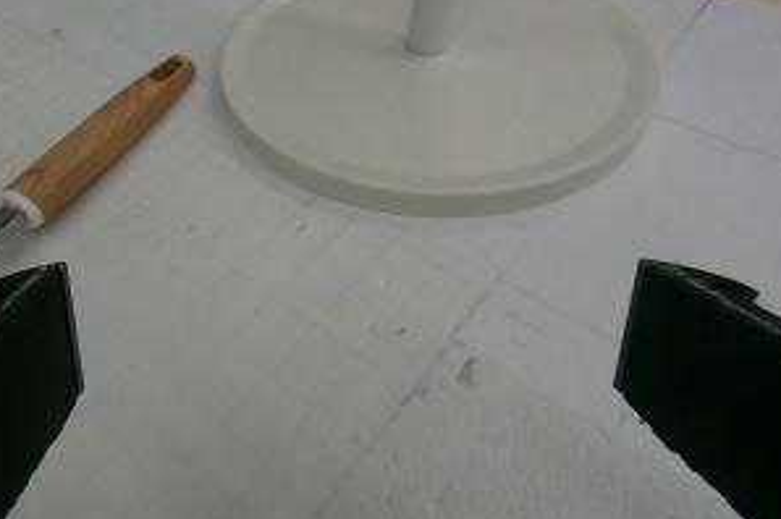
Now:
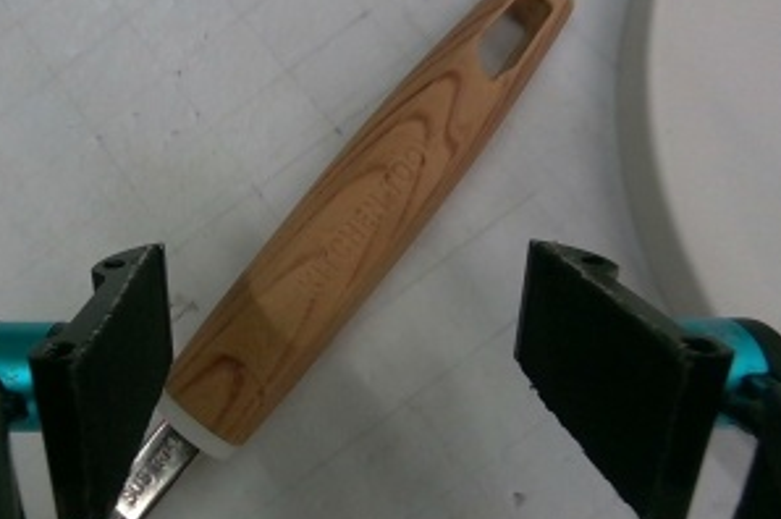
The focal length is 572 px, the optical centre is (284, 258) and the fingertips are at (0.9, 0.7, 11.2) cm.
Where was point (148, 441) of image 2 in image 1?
out of view
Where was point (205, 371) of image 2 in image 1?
[24, 177]
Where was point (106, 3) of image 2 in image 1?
out of view
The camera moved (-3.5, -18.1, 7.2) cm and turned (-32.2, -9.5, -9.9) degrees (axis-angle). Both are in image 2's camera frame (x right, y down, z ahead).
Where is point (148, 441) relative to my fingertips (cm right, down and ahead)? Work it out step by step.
In image 1: out of view, so can't triangulate
Depth ≈ 11.8 cm
Right of the camera = (x - centre x) × depth / focal length = (148 - 284) × 11.8 / 572 = -2.8 cm
Down from the camera = (y - centre y) × depth / focal length = (441 - 258) × 11.8 / 572 = 3.8 cm
From the fingertips = (right, down, depth) - fingertips = (-2.8, 3.8, 11.8) - (0.9, 0.7, 11.2) = (-3.7, 3.1, 0.6) cm
Between the fingers? no
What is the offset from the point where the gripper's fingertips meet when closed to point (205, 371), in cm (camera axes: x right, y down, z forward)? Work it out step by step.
In image 1: (24, 177)
Lens distortion: small
Without the rotation = (24, 177) rotated by (32.2, 9.5, 9.9) degrees = (126, -257)
Shift in y = -257 - 371 = -628 px
Pixels from centre = -257 - 258 = -515 px
Depth = (focal length × move down - pixels from centre × move ahead) / shift = (572 × (-18.1) - (-515) × 7.2) / (-628) = (-10353.2 - (-3708)) / (-628) = -6645.2 / (-628) = 10.6 cm
Right of the camera = (x - centre x) × depth / focal length = (205 - 284) × 10.6 / 572 = -1.5 cm
Down from the camera = (y - centre y) × depth / focal length = (371 - 258) × 10.6 / 572 = 2.1 cm
From the fingertips = (right, down, depth) - fingertips = (-1.5, 2.1, 10.6) - (0.9, 0.7, 11.2) = (-2.4, 1.4, -0.6) cm
Between the fingers? maybe
